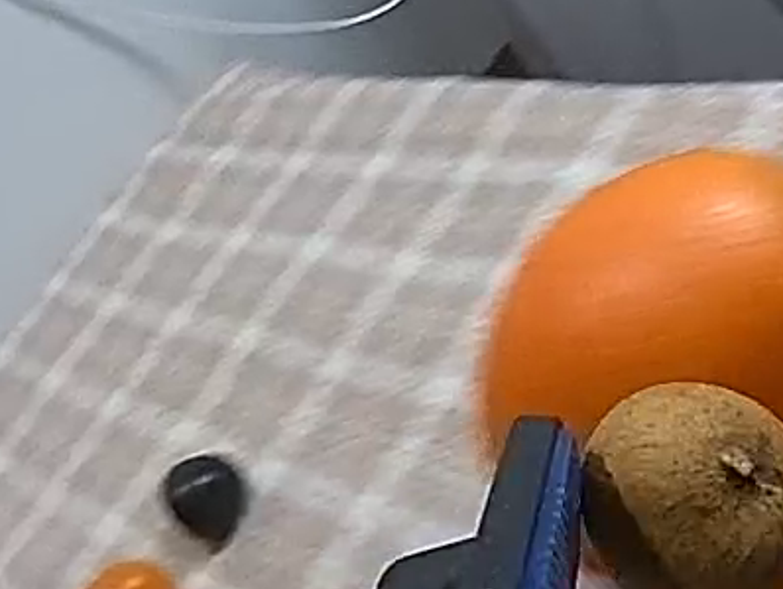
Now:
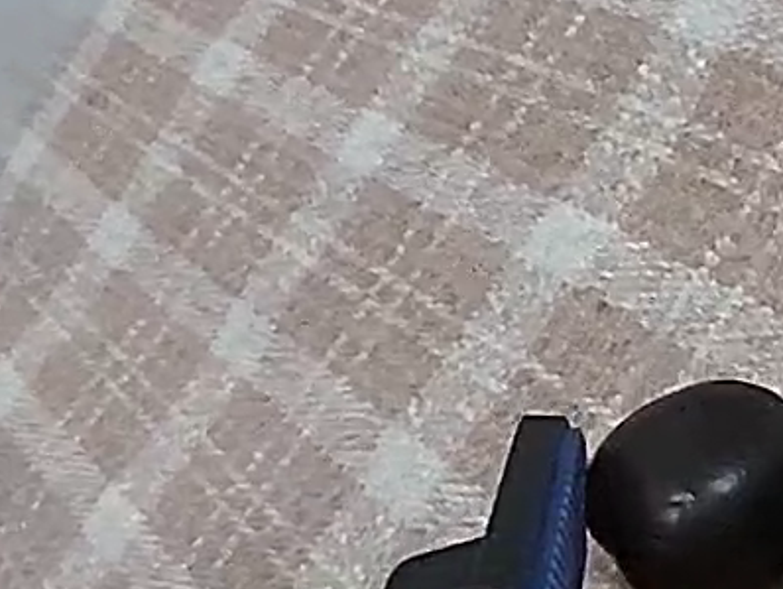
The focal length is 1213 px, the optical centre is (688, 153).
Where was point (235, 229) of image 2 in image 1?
[54, 450]
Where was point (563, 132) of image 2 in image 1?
[188, 393]
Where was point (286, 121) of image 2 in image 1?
[81, 402]
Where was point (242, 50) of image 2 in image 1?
[64, 372]
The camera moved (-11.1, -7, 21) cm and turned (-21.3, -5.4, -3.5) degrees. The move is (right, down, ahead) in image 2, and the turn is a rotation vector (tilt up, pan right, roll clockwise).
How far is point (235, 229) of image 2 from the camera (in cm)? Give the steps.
Same point in image 1: (54, 450)
Lens distortion: too large to triangulate
Estimated depth ≈ 20.1 cm
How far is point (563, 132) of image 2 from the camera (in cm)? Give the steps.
Same point in image 1: (188, 393)
Lens distortion: too large to triangulate
Estimated depth ≈ 17.6 cm
